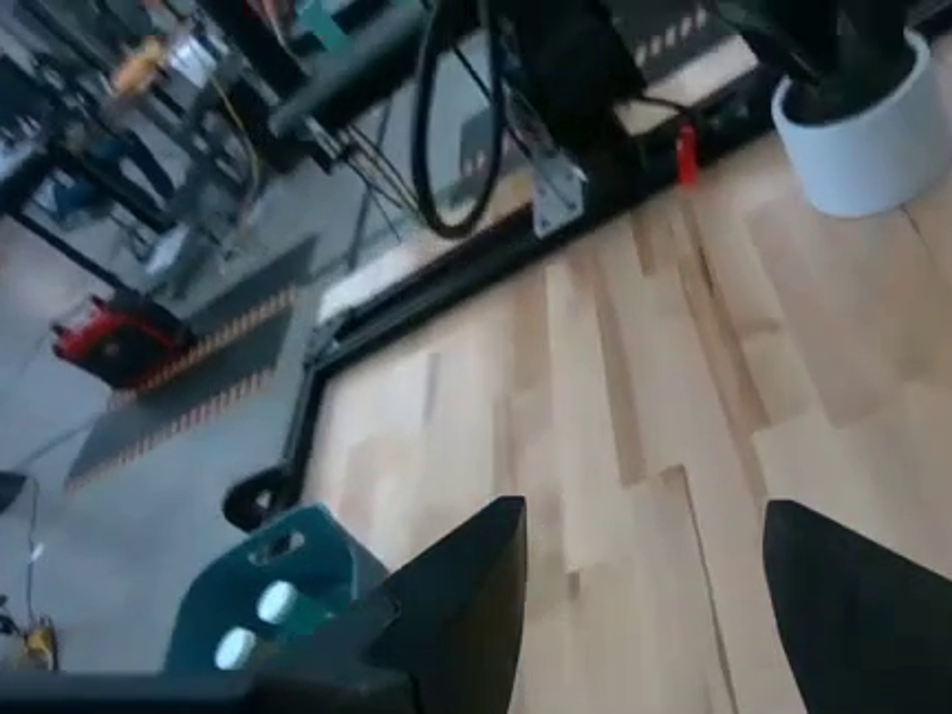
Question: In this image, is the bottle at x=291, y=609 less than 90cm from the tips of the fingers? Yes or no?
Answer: Yes

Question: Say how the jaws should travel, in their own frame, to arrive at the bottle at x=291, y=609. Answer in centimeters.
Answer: 20.1cm left, 22.9cm down, 29.2cm forward

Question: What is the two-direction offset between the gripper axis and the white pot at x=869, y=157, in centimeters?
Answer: 15.9cm right, 4.9cm up

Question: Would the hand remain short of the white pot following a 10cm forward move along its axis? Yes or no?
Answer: Yes

